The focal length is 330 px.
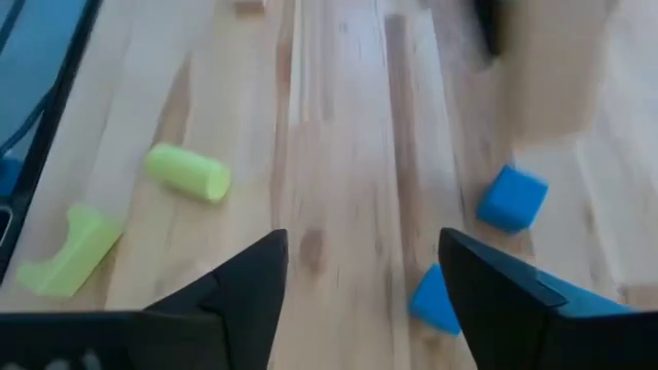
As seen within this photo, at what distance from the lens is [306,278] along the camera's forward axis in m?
0.23

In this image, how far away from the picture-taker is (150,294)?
0.802 feet

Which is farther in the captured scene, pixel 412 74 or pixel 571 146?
pixel 412 74

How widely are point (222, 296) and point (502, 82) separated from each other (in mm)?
286

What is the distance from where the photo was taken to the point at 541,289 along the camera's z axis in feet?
0.21

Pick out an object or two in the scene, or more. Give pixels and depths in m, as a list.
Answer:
- green arch (67, 252): 0.232 m
- green cylinder (189, 172): 0.249 m

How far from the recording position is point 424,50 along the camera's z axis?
297 millimetres

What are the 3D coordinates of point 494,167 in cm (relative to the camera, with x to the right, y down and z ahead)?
(11.9, -1.4, 24.9)

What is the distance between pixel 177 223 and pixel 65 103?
7.49 inches

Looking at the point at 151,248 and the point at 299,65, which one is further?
the point at 299,65

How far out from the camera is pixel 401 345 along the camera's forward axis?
213mm

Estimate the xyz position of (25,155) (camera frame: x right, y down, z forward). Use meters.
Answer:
(-0.286, -0.028, 0.304)

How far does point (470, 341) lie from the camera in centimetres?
8.6

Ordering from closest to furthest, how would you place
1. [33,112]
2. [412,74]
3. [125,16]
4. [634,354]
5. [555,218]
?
[634,354] < [555,218] < [412,74] < [33,112] < [125,16]

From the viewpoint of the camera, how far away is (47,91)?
33.3 centimetres

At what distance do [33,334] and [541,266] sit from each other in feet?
0.83

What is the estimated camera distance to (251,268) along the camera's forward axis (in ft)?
0.25

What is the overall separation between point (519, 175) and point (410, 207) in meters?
0.07
